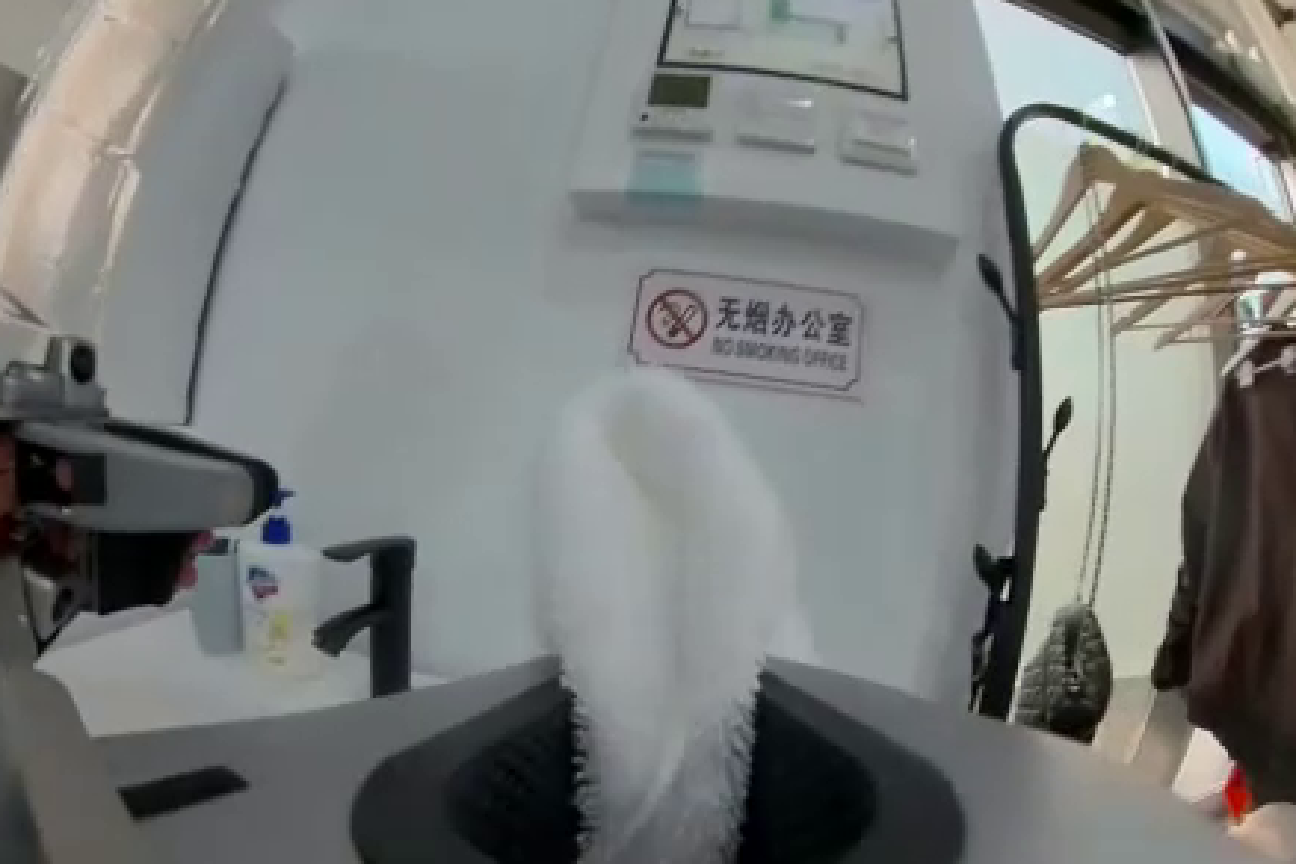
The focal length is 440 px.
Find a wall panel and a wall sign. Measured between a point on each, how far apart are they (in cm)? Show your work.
Wall panel: pixel (767, 28), depth ≈ 43.3 cm
Wall sign: pixel (747, 335), depth ≈ 46.2 cm
Offset across the image ≈ 39.3 cm
Depth offset = 46.2 − 43.3 = 2.9 cm
Distance = √(offset across the image² + depth offset²) = √(39.3² + 2.9²) = 39.4 cm
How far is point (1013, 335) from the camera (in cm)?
37.7
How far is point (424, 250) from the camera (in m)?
0.481
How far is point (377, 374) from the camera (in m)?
0.473
